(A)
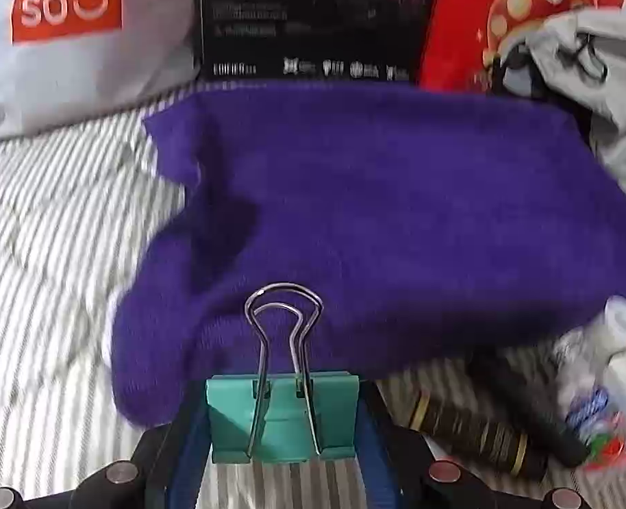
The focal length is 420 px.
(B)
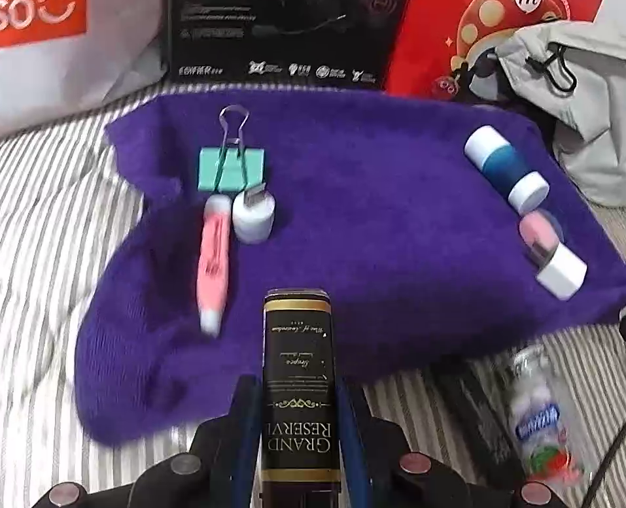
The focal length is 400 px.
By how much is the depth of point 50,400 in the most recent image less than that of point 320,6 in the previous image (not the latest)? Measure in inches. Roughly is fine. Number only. 7
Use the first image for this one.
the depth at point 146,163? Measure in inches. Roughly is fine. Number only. 11
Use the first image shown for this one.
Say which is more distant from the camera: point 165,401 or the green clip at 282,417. point 165,401
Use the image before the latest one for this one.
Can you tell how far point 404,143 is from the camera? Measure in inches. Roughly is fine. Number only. 12
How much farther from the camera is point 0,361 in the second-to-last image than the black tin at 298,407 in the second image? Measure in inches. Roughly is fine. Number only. 2
